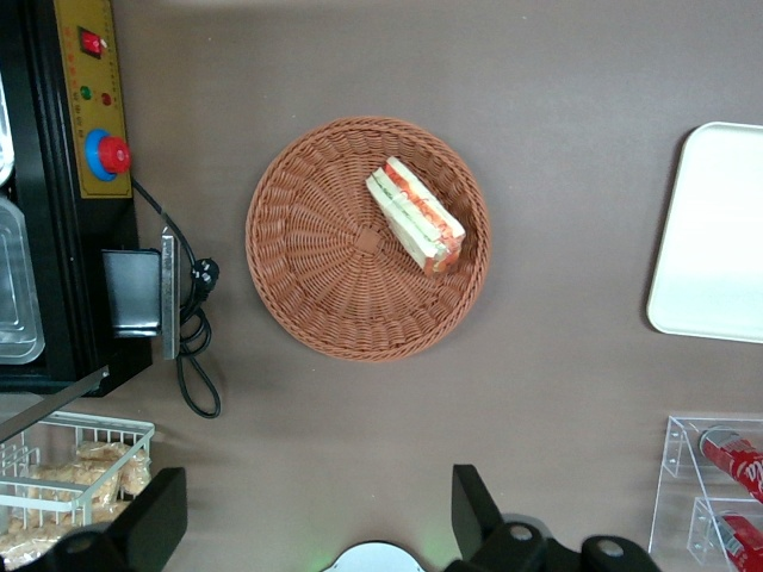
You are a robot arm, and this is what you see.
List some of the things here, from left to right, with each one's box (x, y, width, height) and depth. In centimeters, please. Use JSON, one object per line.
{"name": "black machine", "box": [0, 0, 151, 394], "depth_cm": 47.0}
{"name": "clear plastic container", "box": [0, 197, 44, 168], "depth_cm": 51.3}
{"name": "white wire basket", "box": [0, 412, 155, 122], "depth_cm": 50.3}
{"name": "packaged bread", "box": [7, 500, 123, 34], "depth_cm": 60.1}
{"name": "packaged bread", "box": [29, 460, 91, 57], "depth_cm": 59.6}
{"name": "packaged bread", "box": [76, 442, 74, 54], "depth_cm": 62.4}
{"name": "round brown wicker tray", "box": [246, 117, 244, 244], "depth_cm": 58.7}
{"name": "packaged bread", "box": [366, 157, 99, 118], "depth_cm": 47.9}
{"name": "white rectangular tray", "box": [647, 123, 116, 220], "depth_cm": 58.2}
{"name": "clear plastic container", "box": [649, 416, 114, 156], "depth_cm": 63.6}
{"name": "red soda can", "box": [700, 427, 63, 76], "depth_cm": 58.1}

